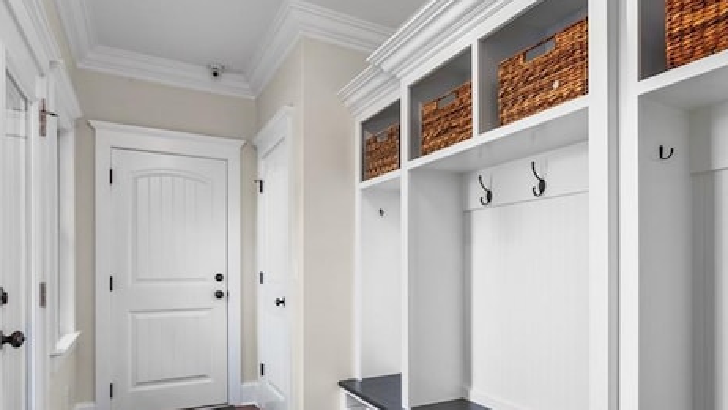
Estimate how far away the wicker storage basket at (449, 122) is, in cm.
213.3
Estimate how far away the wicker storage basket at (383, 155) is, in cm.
285.2
